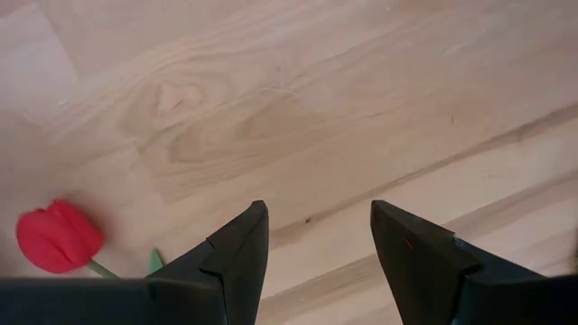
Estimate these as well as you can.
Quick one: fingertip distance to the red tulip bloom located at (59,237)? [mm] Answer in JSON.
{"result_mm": 167}
